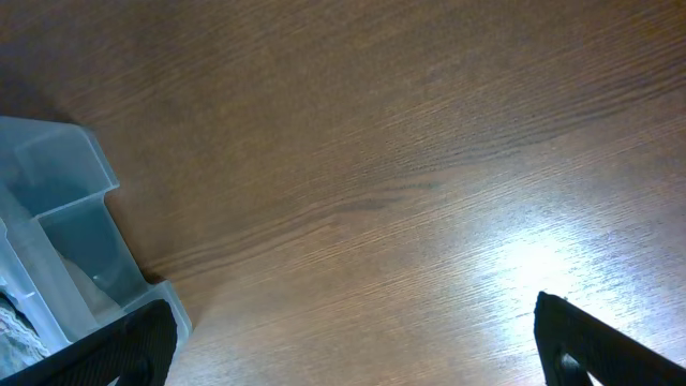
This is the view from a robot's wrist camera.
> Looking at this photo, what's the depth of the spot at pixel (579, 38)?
Somewhere near 28.4 cm.
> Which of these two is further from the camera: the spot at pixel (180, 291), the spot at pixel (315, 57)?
The spot at pixel (180, 291) is more distant.
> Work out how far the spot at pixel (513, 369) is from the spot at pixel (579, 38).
Approximately 31.0 cm.
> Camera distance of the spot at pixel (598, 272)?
Close to 31.9 cm.
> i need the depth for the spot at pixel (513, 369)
I'd estimate 34.3 cm.
